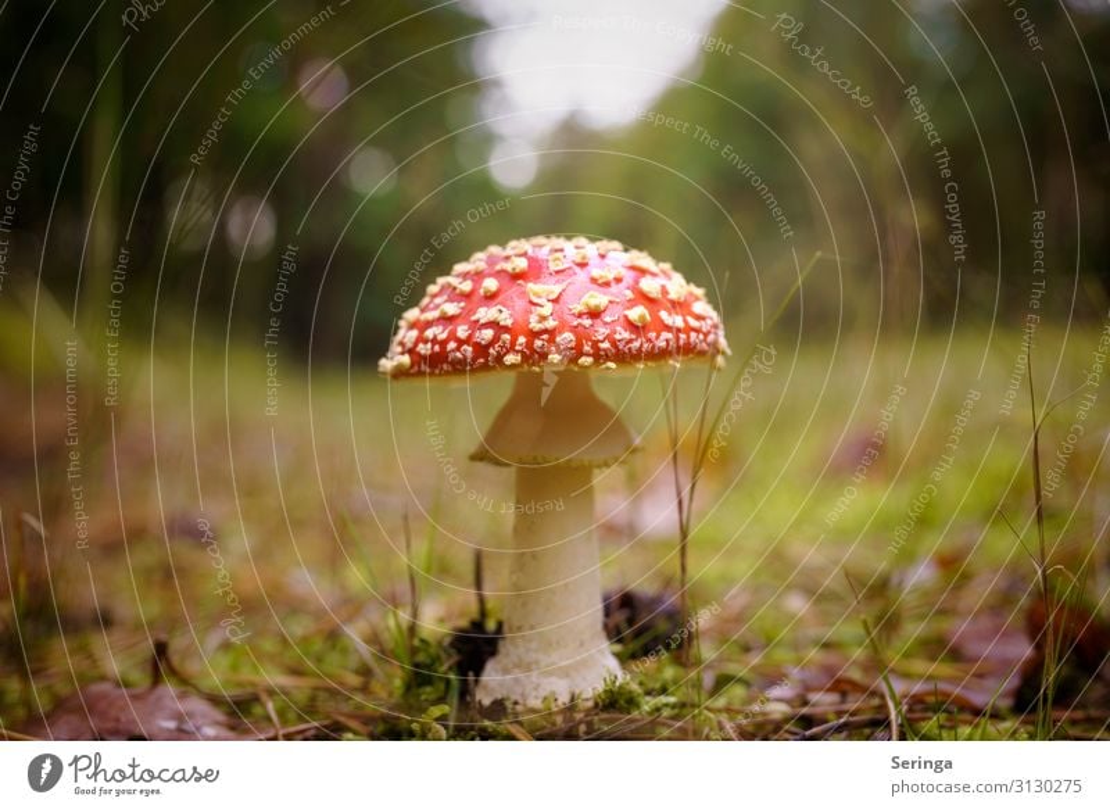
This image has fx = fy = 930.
What's the distance from my viewpoint to the mushroom stem at 554,541 in centimeters? Roughly is fine. 32 cm
What's the spatial distance between the brown leaf at 133,716 and the red mushroom cap at 554,311 in centimeters? Roughly is fine. 18 cm
Estimate how far the mushroom stem at 554,541 lies from the fly agaric mushroom at 554,423 in the physical scene. Report lengths in centimeters. Roughly is fine. 4 cm
distance from camera to the fly agaric mushroom in centimeters? Roughly is fine. 31 cm
Guess how far the red mushroom cap is from the lens. Report lengths in centimeters. Roughly is fine. 27 cm
For this image, determine the depth of the brown leaf at 133,716. Report lengths in centimeters. Roughly is fine. 29 cm
How far away does the spot at 56,491 sit from the point where this was shot in centimeters? Roughly is fine. 34 cm
what is distance of the spot at 49,47 to the camera
Report lengths in centimeters. Roughly is fine. 35 cm
